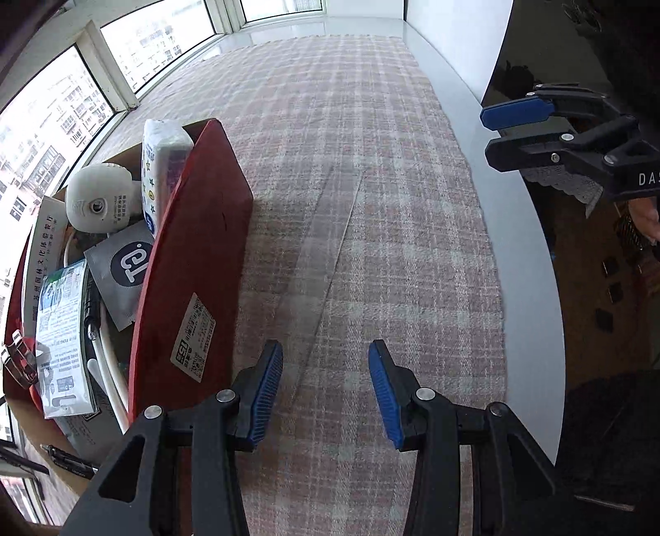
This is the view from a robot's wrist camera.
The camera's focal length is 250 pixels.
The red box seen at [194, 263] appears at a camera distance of 0.12 m.
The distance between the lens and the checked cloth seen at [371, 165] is 0.21 m.
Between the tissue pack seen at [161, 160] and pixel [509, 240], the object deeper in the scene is pixel [509, 240].
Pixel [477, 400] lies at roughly 0.13 m from the camera.
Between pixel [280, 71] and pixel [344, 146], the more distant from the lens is pixel [280, 71].
